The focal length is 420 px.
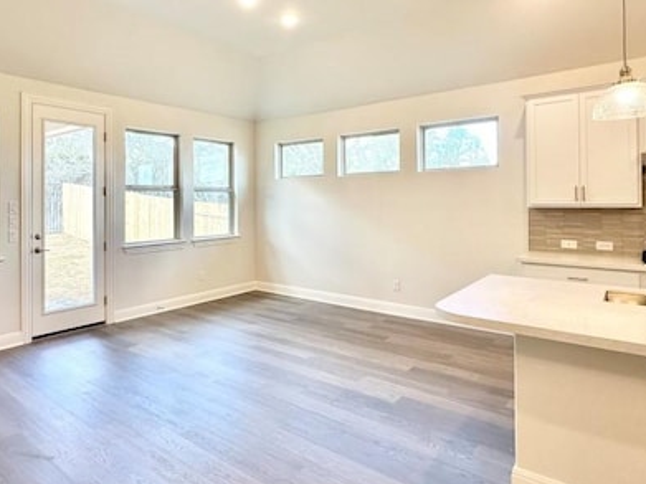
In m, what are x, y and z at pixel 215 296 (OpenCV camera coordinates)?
(-1.62, 0.77, 6.05)

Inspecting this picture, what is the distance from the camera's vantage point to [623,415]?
2.06m

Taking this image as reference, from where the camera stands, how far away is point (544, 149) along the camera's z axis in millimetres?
4347

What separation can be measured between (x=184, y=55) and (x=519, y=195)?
4.02 m

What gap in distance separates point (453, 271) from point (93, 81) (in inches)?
181

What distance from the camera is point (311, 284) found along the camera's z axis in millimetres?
6171

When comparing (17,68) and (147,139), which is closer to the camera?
(17,68)

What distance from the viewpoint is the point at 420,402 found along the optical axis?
321 centimetres

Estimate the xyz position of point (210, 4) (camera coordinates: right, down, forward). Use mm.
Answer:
(-1088, -2287, 3655)

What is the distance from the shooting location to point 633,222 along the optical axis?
4400mm

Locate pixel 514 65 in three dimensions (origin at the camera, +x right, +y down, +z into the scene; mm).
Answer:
(1886, -1819, 4396)

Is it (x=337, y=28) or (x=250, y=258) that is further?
(x=250, y=258)

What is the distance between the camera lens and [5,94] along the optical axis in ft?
11.5

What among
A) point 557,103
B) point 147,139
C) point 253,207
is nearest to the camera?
point 557,103

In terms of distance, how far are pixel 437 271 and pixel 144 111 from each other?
13.3 ft

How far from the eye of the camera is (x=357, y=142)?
5723 mm

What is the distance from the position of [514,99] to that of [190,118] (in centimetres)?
390

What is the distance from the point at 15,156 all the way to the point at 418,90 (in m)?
4.47

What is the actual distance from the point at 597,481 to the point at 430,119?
3838 mm

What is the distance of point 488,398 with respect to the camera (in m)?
3.32

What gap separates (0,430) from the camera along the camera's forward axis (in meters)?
2.46

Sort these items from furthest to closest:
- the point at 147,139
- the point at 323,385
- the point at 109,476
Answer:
1. the point at 147,139
2. the point at 323,385
3. the point at 109,476

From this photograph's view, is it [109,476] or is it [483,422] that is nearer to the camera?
[109,476]
